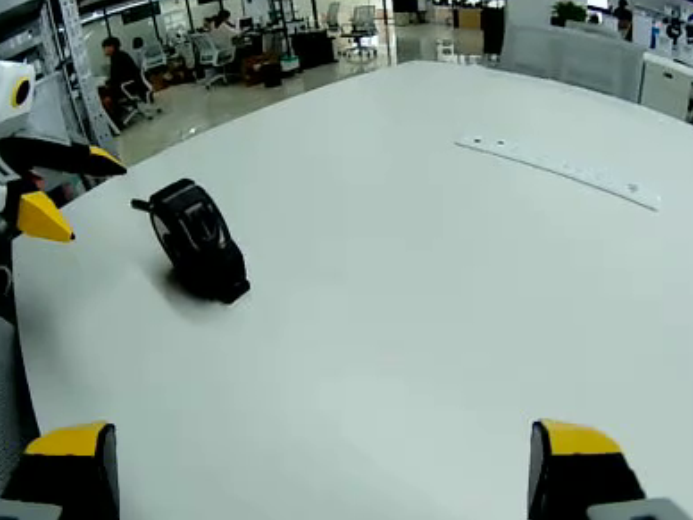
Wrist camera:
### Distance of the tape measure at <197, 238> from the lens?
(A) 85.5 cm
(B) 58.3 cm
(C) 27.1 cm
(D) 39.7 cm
(C) 27.1 cm

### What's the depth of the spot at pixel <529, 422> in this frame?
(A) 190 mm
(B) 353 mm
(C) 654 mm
(A) 190 mm

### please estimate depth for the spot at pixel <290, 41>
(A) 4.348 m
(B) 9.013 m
(A) 4.348 m

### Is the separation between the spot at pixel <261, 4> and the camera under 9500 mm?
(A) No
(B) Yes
(B) Yes

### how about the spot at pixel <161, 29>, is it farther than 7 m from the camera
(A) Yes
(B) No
(B) No

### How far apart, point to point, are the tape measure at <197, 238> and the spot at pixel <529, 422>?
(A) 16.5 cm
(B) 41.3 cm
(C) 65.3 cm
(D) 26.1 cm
(D) 26.1 cm

